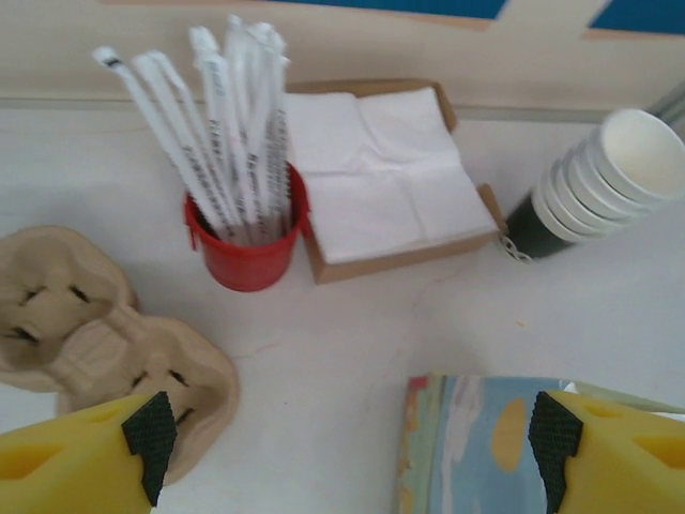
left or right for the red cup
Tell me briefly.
Easy: left.
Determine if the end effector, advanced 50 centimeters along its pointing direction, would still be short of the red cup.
nope
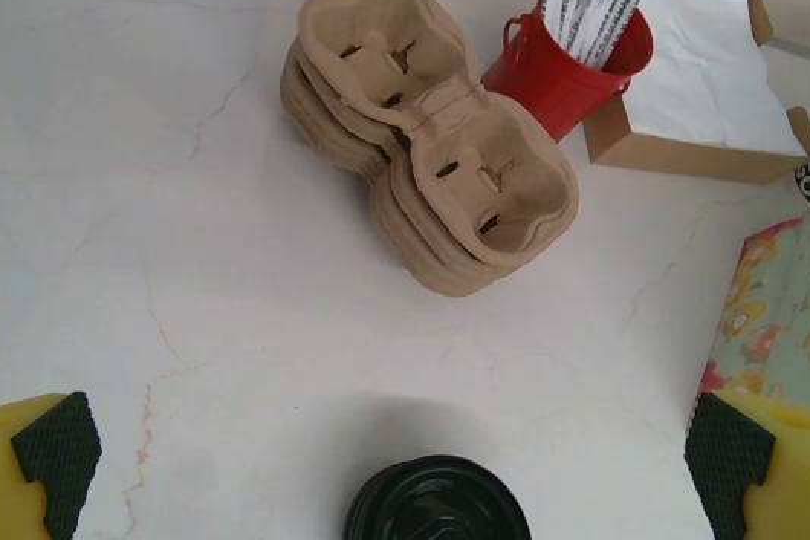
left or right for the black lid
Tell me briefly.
Easy: right.
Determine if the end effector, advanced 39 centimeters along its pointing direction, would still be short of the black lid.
nope
